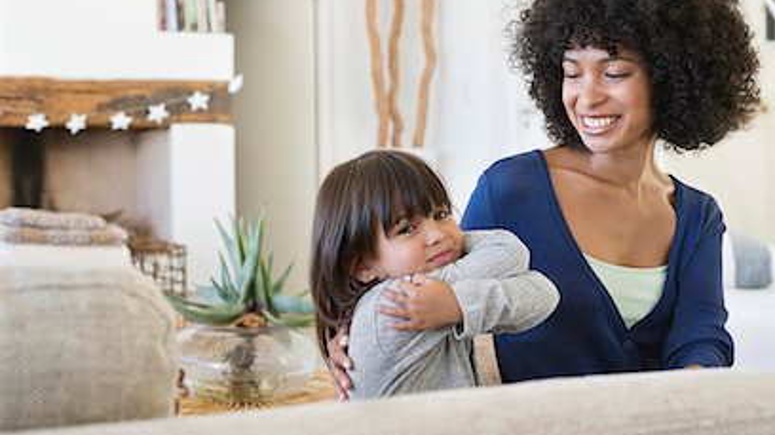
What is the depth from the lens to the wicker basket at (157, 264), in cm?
511.7
